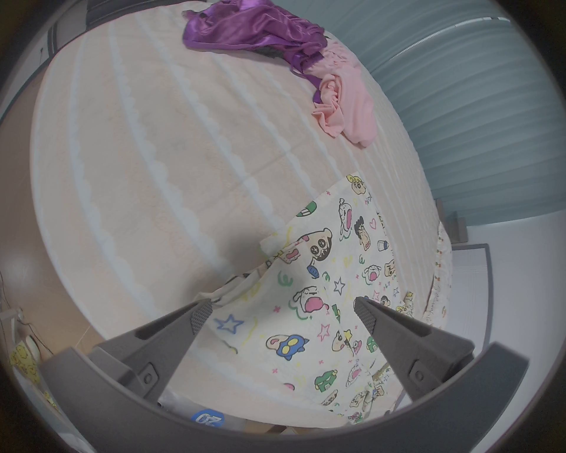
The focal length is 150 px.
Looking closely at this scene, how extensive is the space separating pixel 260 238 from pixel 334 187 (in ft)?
0.490

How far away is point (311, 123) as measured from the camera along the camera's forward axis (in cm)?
23.4

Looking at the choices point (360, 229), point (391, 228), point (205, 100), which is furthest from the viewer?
point (391, 228)

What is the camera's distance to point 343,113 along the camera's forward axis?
230 mm

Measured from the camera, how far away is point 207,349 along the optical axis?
118 mm

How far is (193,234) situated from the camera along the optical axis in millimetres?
131

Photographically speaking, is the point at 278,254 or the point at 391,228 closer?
the point at 278,254

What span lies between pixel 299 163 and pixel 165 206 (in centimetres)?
17.4

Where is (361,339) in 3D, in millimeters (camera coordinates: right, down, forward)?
(151, 215, 230)

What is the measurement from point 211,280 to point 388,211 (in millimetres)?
402

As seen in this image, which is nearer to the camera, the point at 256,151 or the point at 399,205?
the point at 256,151

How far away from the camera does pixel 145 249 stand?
10.6cm

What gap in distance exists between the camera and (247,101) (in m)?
0.178

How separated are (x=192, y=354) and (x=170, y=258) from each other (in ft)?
0.326

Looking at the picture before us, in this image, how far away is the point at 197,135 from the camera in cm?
14.2

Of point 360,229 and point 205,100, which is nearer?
point 205,100

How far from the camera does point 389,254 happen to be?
0.291 m

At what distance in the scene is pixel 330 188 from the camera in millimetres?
230

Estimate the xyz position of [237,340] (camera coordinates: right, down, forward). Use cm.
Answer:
(-4.5, 11.3, 12.7)

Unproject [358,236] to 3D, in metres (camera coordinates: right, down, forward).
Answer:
(0.129, 0.016, 0.240)

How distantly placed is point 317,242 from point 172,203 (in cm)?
16.1

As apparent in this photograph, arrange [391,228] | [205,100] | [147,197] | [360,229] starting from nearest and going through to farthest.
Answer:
[147,197] → [205,100] → [360,229] → [391,228]

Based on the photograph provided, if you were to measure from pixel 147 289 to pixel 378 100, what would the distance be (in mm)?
969
